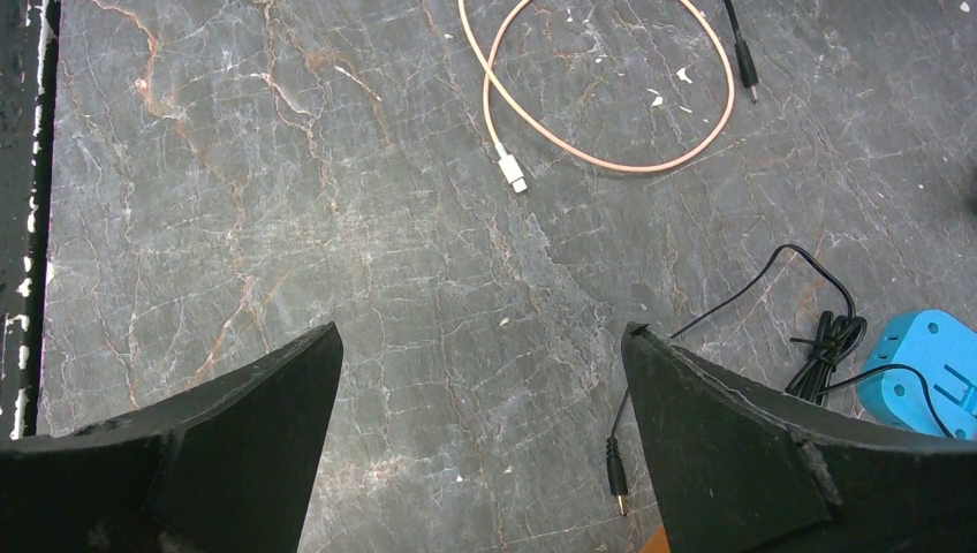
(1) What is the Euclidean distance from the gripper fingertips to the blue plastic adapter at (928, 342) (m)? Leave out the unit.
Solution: 0.254
